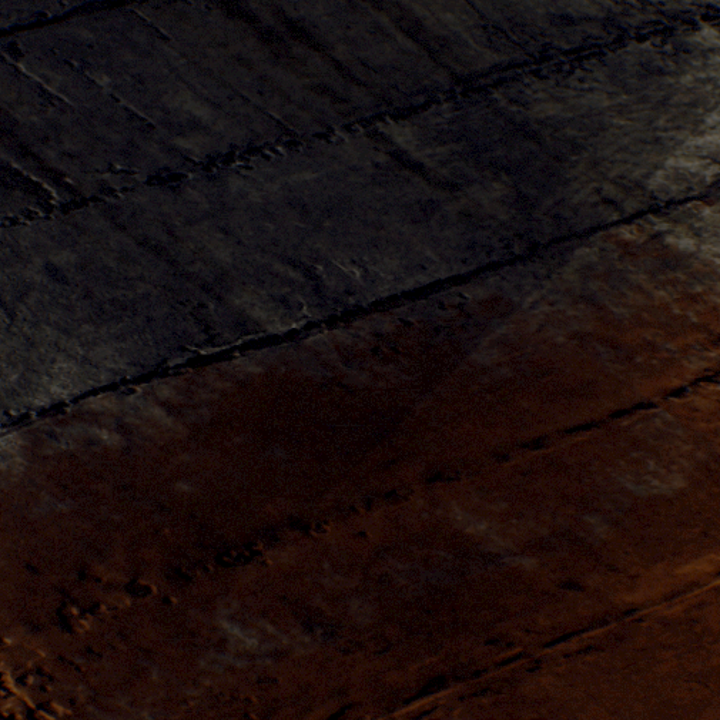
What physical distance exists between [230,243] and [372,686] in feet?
2.16

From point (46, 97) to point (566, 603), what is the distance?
1049 millimetres

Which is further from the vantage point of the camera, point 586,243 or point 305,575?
point 586,243

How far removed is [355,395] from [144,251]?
0.37 meters

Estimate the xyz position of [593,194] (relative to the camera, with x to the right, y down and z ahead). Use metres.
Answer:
(0.36, -0.26, 0.72)

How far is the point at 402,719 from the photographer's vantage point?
2.11 feet

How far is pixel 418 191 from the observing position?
2.27 feet

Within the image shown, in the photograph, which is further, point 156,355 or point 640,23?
point 640,23

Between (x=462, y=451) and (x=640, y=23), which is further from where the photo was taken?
(x=640, y=23)

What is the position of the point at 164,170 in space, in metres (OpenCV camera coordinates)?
(-0.29, -0.28, 0.65)

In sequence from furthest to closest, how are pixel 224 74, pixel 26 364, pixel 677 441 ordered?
pixel 677 441, pixel 224 74, pixel 26 364

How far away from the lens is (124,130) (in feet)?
2.13

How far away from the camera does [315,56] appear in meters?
0.68

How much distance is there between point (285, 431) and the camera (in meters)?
0.65

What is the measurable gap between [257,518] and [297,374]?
0.69 ft

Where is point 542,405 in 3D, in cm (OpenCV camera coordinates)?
(27, 7, 69)

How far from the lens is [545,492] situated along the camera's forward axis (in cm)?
68

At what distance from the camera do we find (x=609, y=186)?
2.38 ft

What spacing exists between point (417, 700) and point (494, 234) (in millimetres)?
679

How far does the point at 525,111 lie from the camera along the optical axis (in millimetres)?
718

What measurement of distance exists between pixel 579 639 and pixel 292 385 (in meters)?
0.55

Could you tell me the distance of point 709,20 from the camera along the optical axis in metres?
0.76

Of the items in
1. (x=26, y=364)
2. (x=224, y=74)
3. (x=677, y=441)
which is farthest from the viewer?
(x=677, y=441)
